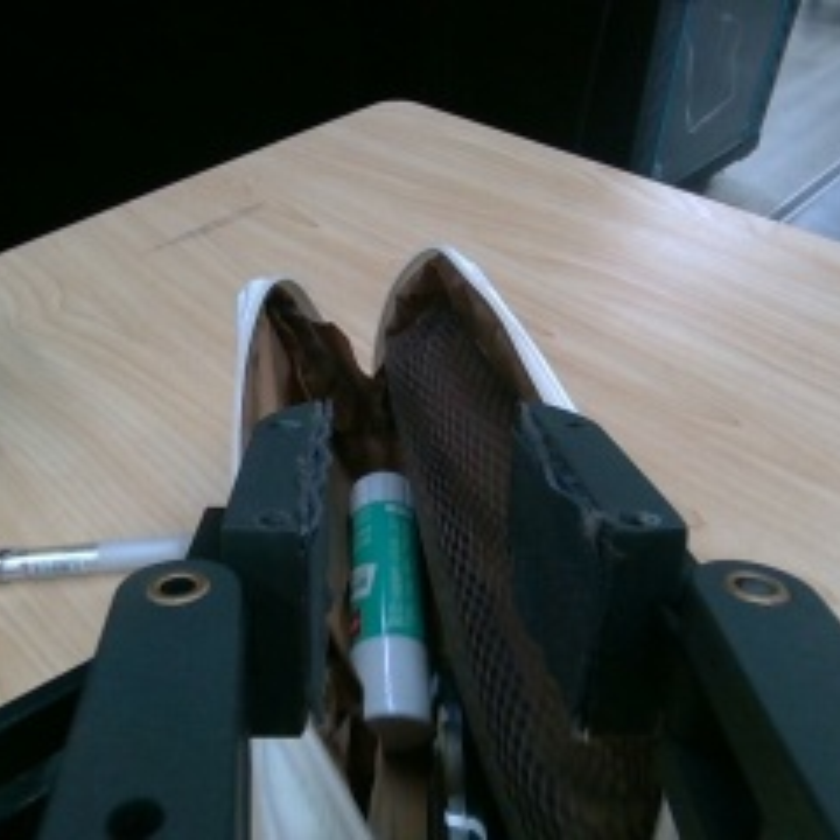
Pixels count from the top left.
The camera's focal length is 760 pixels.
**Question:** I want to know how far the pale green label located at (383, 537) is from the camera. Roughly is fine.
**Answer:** Estimated at 26 cm.

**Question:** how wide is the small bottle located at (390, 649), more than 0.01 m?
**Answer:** yes

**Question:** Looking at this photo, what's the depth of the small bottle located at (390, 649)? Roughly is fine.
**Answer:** It's about 23 cm away.

